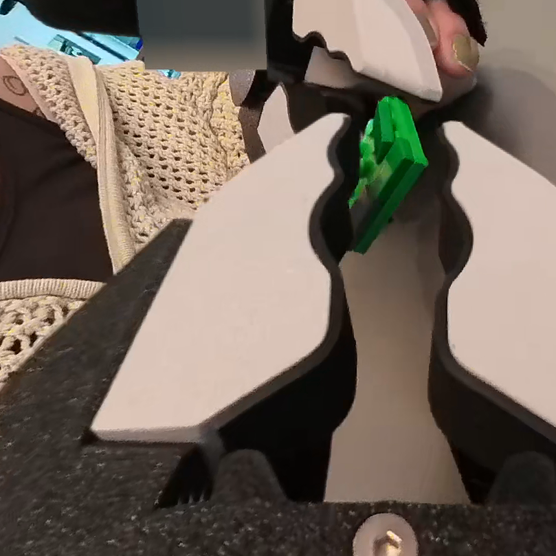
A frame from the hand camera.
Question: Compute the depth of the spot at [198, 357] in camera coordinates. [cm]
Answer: 7.8 centimetres.

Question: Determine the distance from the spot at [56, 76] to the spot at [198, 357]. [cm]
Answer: The distance is about 35.8 centimetres.

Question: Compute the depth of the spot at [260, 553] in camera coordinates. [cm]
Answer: Somewhere near 5.6 centimetres.

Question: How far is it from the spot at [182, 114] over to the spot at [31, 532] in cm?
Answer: Looks like 35.9 centimetres.

